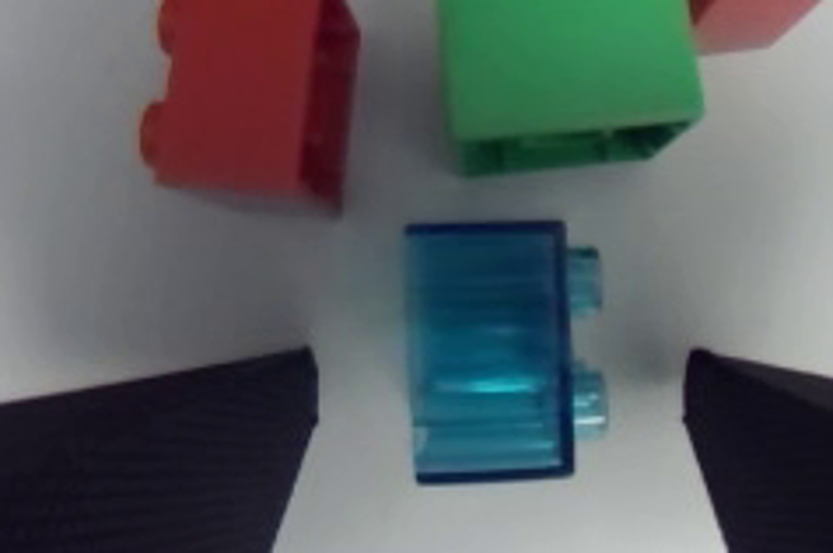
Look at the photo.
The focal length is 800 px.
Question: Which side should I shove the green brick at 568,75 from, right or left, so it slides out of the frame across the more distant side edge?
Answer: right

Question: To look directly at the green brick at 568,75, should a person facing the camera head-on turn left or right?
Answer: left

